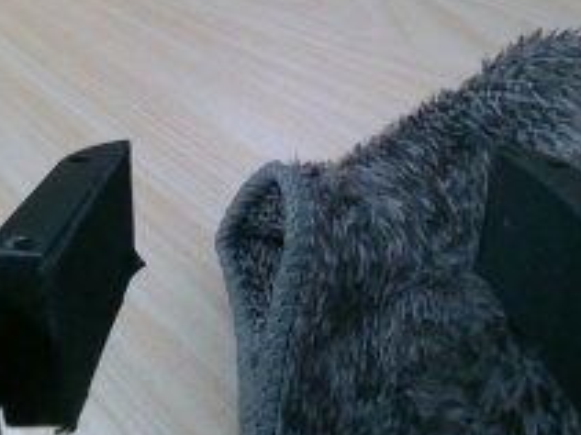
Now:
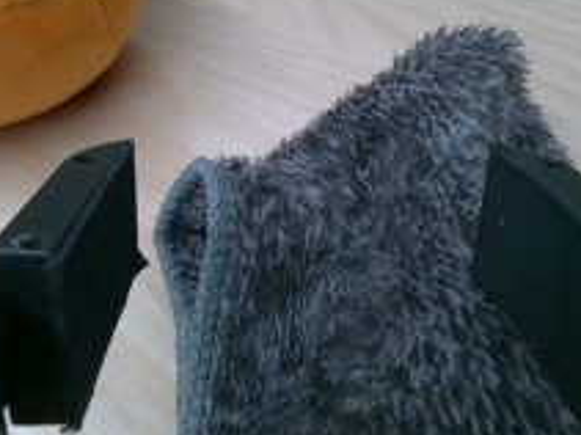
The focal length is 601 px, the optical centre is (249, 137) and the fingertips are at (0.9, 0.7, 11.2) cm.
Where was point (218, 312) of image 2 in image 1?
[292, 330]
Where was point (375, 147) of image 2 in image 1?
[460, 157]
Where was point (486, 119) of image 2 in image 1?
out of view
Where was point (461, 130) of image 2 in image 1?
[568, 147]
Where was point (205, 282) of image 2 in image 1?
[279, 297]
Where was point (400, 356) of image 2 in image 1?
[510, 399]
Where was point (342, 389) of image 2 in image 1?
[437, 427]
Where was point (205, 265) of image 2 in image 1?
[280, 279]
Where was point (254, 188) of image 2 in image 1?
[335, 198]
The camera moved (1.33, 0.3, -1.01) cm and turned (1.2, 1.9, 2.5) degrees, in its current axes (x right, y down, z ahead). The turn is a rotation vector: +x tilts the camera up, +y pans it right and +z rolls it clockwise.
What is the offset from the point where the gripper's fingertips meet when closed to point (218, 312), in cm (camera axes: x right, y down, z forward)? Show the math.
Same point in image 1: (292, 330)
Lens distortion: small
With the camera's turn undone = (292, 330) rotated by (-1.2, -1.9, -2.5) degrees = (281, 342)
Disparity in x = 281 - 218 = 63 px
Pixels from centre = 281 - 249 = 32 px
Depth = (focal length * move right - pixels from centre * move ahead) / disparity = (601 * 1.33 - 32 * (-1.01)) / 63 = (799.33 - (-32.32)) / 63 = 831.65 / 63 = 13.2 cm
Right of the camera = (x - centre x) * depth / focal length = (218 - 249) * 13.2 / 601 = -0.7 cm
Down from the camera = (y - centre y) * depth / focal length = (312 - 137) * 13.2 / 601 = 3.8 cm
Offset = (right, down, depth) - fingertips = (-0.7, 3.8, 13.2) - (0.9, 0.7, 11.2) = (-1.6, 3.1, 2.0) cm
Is that point where the fingertips would close? no
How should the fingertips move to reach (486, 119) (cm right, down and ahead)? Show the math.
Same point in image 1: out of view, so can't triangulate
Depth ~ 13.4 cm
Right of the camera = (x - centre x) * depth / focal length = (486 - 249) * 13.4 / 601 = 5.3 cm
Down from the camera = (y - centre y) * depth / focal length = (119 - 137) * 13.4 / 601 = -0.4 cm
Offset = (right, down, depth) - fingertips = (5.3, -0.4, 13.4) - (0.9, 0.7, 11.2) = (4.4, -1.1, 2.2) cm
Is that point where the fingertips would close? no
